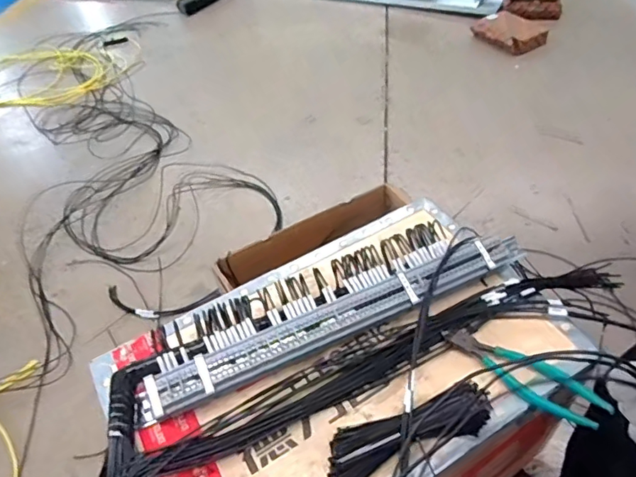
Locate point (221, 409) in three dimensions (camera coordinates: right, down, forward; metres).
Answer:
(-0.107, 0.192, 0.567)

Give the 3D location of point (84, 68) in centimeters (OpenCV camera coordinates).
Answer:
(-100.7, -73.5, 221.8)

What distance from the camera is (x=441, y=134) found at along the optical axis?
60.96 inches

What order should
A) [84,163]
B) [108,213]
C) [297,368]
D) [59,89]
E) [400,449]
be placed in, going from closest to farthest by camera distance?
[400,449]
[297,368]
[108,213]
[84,163]
[59,89]

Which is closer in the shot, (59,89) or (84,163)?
(84,163)

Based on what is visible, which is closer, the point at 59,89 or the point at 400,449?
the point at 400,449

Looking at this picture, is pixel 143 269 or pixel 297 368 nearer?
pixel 297 368

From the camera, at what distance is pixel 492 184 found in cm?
142.2

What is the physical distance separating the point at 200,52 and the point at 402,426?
2.175 meters

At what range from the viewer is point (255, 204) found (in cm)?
140.9

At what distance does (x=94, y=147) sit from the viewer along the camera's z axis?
172.0 cm

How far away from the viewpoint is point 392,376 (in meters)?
0.562

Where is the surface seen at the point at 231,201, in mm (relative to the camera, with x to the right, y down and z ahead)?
(-240, -103, 1406)

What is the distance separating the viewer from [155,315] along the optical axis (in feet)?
3.859

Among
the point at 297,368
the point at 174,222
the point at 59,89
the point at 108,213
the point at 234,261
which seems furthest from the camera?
the point at 59,89

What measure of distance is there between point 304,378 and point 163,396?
15.4 centimetres

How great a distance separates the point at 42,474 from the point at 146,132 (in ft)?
3.734

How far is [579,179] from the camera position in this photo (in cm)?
135.7

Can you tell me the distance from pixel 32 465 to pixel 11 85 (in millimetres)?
1795

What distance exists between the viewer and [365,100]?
1823 millimetres

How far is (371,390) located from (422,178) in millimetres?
982

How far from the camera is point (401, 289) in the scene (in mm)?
589

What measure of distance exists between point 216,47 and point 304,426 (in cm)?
213.2
